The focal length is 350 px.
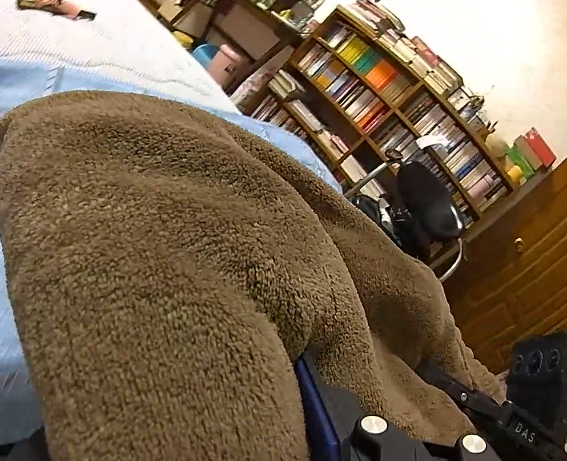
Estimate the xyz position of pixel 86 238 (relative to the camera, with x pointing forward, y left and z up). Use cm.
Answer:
(6.9, 4.3, -0.1)

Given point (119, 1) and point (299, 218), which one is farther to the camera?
point (119, 1)

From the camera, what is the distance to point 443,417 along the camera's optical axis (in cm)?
16.8

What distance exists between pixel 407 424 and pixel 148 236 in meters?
0.147

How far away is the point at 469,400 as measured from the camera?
7.39 inches

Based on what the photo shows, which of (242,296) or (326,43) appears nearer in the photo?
(242,296)

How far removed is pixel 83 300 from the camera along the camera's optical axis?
0.061 metres

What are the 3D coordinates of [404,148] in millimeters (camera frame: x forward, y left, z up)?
(1995, -736, 497)

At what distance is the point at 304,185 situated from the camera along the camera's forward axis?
17.2 centimetres

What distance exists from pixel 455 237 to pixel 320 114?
1251 mm

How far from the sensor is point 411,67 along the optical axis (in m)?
1.879

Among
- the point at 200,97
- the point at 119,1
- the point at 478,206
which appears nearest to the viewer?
the point at 200,97

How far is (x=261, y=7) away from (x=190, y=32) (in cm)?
95.5

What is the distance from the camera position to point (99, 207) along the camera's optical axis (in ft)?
0.247

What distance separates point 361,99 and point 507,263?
135.1 centimetres

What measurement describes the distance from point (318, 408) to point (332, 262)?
0.050 meters

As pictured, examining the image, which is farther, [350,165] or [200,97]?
[350,165]

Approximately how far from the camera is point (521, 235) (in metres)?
1.741

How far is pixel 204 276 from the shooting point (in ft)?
0.256

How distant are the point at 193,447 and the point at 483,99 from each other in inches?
88.32

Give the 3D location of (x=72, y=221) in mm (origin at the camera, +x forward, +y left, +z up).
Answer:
(70, 48, 3)

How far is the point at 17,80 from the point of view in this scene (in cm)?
27.4

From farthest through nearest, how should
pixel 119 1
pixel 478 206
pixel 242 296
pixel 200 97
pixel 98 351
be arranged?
pixel 478 206 → pixel 119 1 → pixel 200 97 → pixel 242 296 → pixel 98 351
